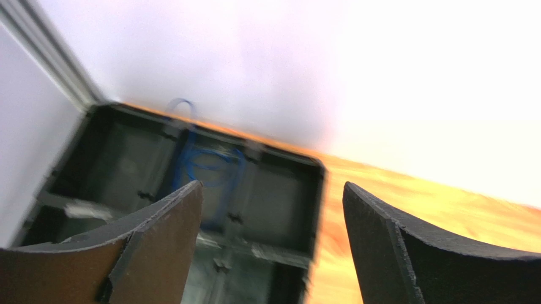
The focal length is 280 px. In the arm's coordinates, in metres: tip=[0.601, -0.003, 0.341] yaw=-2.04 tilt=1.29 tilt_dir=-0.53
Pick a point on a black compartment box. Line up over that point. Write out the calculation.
Black compartment box: pixel (119, 169)
Going straight down, the gripper lands at: (235, 238)
Error right in the picture ≈ -0.187 m
Error up in the picture ≈ 0.107 m
Picture right, in the arm's axes = (cos(yaw), sin(yaw)) = (cos(-2.04), sin(-2.04)) = (-0.452, -0.892)
Picture up, in the arm's axes = (-sin(yaw), cos(yaw)) = (0.892, -0.452)
Move = error right × picture right + error up × picture up = -0.187 × (-0.452, -0.892) + 0.107 × (0.892, -0.452) = (0.180, 0.118) m
Target = tip + move = (0.601, -0.003) + (0.180, 0.118) = (0.781, 0.115) m
Length of the move = √(0.180² + 0.118²) = 0.215 m
Lined up to begin with (within 0.02 m)? 0.215 ≥ 0.02, so no
